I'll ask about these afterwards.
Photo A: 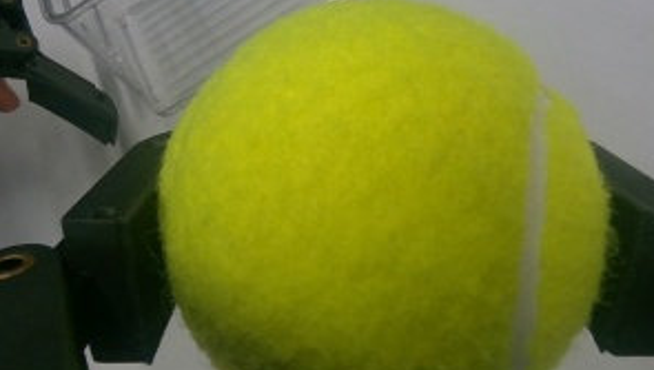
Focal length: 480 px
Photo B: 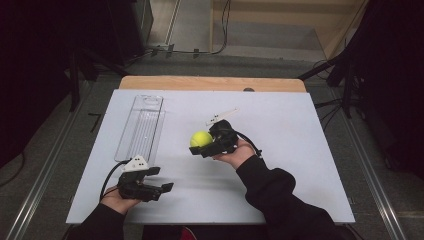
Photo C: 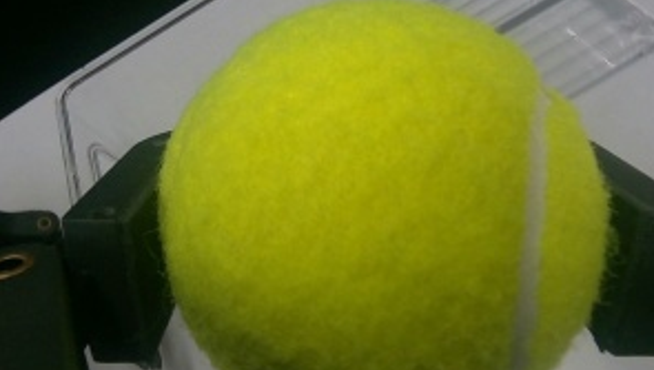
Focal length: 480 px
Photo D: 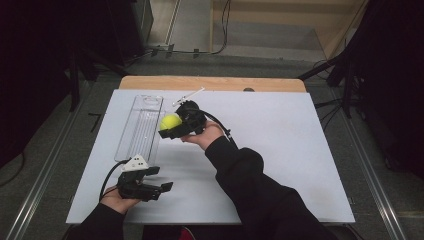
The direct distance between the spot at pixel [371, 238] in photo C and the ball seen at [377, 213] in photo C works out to 3mm.
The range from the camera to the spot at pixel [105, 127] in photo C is 230mm.
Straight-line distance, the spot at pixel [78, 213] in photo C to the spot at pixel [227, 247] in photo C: 27mm.
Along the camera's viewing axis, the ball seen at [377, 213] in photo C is 57mm out.
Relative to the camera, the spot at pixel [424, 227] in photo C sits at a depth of 57mm.
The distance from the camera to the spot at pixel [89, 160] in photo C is 202mm.
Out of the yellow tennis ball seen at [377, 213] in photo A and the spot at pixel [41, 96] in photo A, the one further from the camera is the spot at pixel [41, 96] in photo A.
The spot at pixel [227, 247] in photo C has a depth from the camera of 61mm.
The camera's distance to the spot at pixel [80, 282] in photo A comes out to 73mm.
